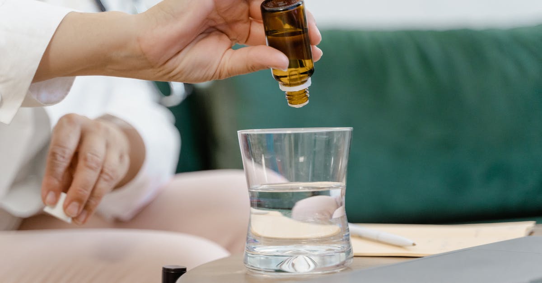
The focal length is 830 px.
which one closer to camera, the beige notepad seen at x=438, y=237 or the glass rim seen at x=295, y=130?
The glass rim

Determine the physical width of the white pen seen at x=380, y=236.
Roughly 0.8 centimeters

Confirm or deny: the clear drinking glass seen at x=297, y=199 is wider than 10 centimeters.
No

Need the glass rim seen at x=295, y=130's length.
Roughly 7.6 centimeters

